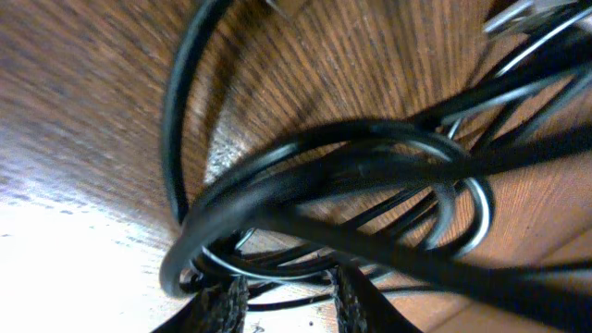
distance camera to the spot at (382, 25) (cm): 6.5
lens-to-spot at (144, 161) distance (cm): 6.2
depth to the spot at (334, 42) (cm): 6.2
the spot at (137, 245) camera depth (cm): 7.7
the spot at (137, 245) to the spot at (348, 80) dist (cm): 6.8
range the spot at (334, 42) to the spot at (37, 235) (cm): 7.4
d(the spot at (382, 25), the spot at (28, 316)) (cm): 11.3
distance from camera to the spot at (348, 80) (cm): 7.1
